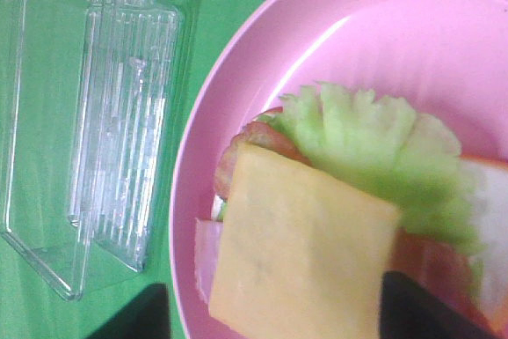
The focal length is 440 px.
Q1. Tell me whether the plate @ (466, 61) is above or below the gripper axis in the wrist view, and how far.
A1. up by 0.061 m

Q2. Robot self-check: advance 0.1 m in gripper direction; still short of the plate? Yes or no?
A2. no

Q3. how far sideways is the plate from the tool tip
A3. right by 0.069 m

